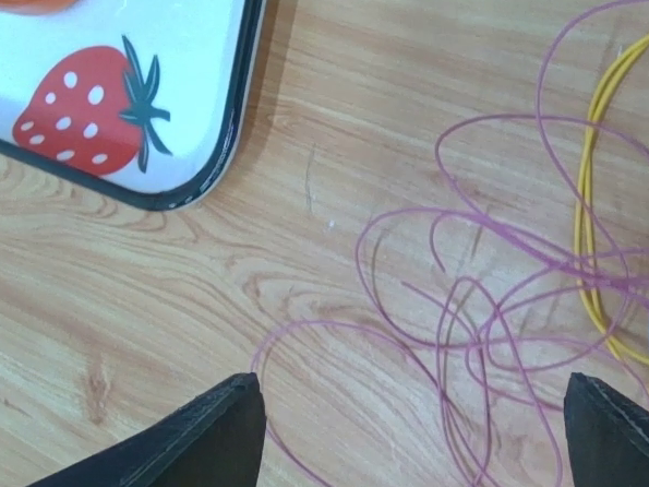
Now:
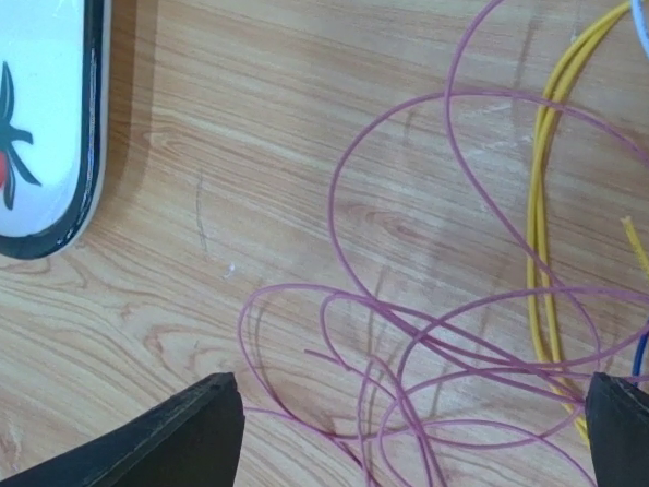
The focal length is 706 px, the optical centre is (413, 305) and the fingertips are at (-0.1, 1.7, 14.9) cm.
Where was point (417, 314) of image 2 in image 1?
[486, 260]
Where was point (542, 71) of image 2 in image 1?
[595, 76]
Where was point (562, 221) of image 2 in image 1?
[604, 187]
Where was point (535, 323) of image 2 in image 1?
[579, 267]
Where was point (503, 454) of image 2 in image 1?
[547, 375]
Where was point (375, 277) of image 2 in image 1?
[453, 231]
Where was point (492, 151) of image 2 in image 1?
[554, 134]
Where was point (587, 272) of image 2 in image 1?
[621, 226]
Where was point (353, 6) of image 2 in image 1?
[455, 24]
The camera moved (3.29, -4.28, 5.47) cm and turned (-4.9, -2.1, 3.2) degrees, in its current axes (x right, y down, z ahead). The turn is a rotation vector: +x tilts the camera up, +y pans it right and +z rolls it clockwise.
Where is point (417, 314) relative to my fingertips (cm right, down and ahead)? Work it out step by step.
In image 1: (486, 260)
Lens distortion: small
With the camera's turn undone = (486, 260) rotated by (4.9, 2.1, -3.2) degrees = (509, 194)
Shift in y = 194 − 314 = -120 px
Pixels from centre = 194 − 305 = -111 px
Depth = (focal length × move down − pixels from centre × move ahead) ÷ shift = (706 × (-4.28) − (-111) × 5.47) ÷ (-120) = (-3021.68 − (-607.17)) ÷ (-120) = -2414.51 ÷ (-120) = 20.1 cm
Right of the camera = (x − centre x) × depth ÷ focal length = (417 − 413) × 20.1 ÷ 706 = 0.1 cm
Down from the camera = (y − centre y) × depth ÷ focal length = (314 − 305) × 20.1 ÷ 706 = 0.3 cm
From the fingertips = (right, down, depth) − fingertips = (0.1, 0.3, 20.1) − (-0.1, 1.7, 14.9) = (0.2, -1.4, 5.2) cm
Would the fingertips close on that exact spot? no
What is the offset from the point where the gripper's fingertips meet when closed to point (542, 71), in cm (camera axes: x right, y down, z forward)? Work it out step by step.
In image 1: (595, 76)
Lens distortion: small
With the camera's turn undone = (595, 76) rotated by (4.9, 2.1, -3.2) degrees = (614, -7)
Shift in y = -7 − 71 = -78 px
Pixels from centre = -7 − 305 = -312 px
Depth = (focal length × move down − pixels from centre × move ahead) ÷ shift = (706 × (-4.28) − (-312) × 5.47) ÷ (-78) = (-3021.68 − (-1706.64)) ÷ (-78) = -1315.04 ÷ (-78) = 16.9 cm
Right of the camera = (x − centre x) × depth ÷ focal length = (542 − 413) × 16.9 ÷ 706 = 3.1 cm
Down from the camera = (y − centre y) × depth ÷ focal length = (71 − 305) × 16.9 ÷ 706 = -5.6 cm
From the fingertips = (right, down, depth) − fingertips = (3.1, -5.6, 16.9) − (-0.1, 1.7, 14.9) = (3.2, -7.3, 2.0) cm
Would the fingertips close on that exact spot? no
